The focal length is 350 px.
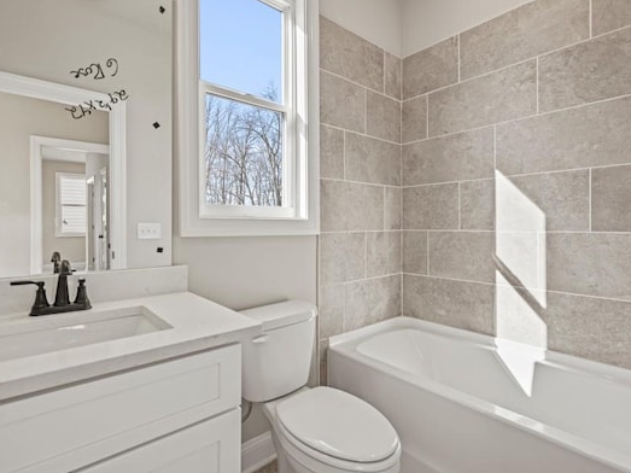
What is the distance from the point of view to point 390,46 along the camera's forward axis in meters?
2.38

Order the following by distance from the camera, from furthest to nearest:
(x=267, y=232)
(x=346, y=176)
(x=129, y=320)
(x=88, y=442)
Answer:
(x=346, y=176)
(x=267, y=232)
(x=129, y=320)
(x=88, y=442)

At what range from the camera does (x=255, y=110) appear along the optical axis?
6.05ft

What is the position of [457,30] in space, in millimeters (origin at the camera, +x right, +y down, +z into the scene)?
(857, -1249, 2177)

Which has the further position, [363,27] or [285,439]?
[363,27]

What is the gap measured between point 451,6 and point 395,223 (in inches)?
54.2

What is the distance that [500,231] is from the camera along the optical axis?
2.03 metres

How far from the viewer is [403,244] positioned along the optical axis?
2503 mm

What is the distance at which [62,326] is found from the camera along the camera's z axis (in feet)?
3.33

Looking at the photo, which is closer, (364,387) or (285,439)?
(285,439)

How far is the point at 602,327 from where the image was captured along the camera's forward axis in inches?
67.5

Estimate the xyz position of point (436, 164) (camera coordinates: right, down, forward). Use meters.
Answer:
(0.77, -0.46, 2.30)

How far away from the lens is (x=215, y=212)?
5.44ft

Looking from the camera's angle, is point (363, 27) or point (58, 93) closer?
point (58, 93)

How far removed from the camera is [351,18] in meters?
2.14

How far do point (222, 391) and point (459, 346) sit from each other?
1610mm

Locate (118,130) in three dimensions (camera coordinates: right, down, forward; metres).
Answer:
(-0.76, -0.41, 1.32)

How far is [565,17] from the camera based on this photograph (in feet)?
5.84

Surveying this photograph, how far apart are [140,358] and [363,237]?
164 cm

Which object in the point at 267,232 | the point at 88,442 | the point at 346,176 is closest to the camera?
the point at 88,442

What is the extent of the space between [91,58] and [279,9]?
1.12 m

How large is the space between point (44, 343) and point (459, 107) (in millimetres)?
2311

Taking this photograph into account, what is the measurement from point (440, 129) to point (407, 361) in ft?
4.79
